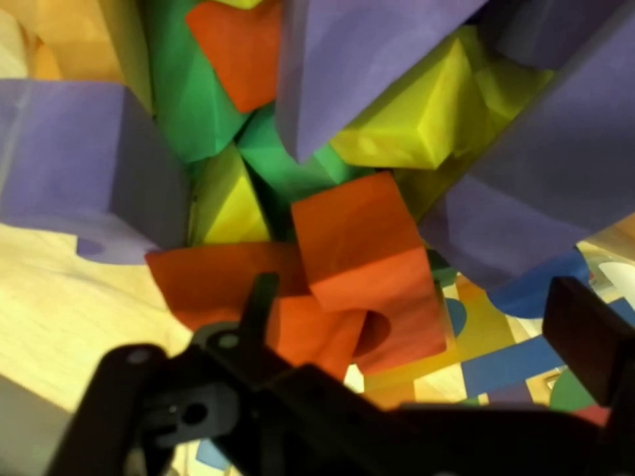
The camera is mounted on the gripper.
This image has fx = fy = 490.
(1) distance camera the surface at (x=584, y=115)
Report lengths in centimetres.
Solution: Around 12 cm.
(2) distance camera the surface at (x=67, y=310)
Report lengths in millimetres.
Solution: Around 314 mm.
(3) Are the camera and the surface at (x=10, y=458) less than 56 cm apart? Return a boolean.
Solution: True
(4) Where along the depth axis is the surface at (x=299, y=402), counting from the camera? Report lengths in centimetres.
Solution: Around 9 cm.
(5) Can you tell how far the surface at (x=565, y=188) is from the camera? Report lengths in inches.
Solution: Around 5 in.
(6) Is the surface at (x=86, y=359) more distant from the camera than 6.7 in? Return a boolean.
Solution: True
